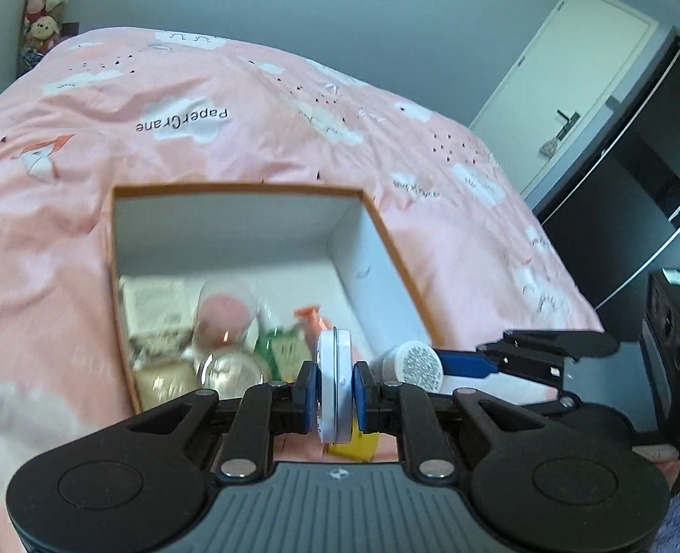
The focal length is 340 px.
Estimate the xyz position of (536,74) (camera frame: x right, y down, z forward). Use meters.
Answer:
(1.515, -1.582, 1.924)

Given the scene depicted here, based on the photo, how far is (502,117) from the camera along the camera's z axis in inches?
88.47

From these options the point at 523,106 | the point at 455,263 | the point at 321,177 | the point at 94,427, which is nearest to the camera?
the point at 94,427

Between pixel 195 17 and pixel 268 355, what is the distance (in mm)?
2017

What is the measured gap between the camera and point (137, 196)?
0.273 metres

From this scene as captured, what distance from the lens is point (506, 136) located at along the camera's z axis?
2.223m

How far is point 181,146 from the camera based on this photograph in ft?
1.655

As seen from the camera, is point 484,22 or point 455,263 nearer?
point 455,263

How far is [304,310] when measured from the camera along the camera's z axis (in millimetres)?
391

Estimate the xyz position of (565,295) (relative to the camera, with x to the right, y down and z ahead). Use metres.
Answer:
(0.521, 0.038, 0.647)

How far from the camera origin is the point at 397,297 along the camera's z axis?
39.1 centimetres

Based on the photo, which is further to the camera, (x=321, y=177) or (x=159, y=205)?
(x=321, y=177)

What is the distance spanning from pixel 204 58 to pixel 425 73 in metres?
2.005

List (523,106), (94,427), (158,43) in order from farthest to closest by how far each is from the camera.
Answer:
1. (523,106)
2. (158,43)
3. (94,427)

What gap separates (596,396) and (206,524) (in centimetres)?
19.1

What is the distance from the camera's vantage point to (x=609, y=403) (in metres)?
0.128

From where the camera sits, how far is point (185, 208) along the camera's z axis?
319mm

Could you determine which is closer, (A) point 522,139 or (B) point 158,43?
(B) point 158,43

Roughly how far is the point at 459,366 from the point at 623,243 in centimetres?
211.8

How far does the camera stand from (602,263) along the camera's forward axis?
1.652 metres

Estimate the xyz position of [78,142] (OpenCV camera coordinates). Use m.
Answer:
(-0.392, -0.206, 0.362)

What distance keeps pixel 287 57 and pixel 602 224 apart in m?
2.027

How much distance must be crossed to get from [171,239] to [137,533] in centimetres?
36.5
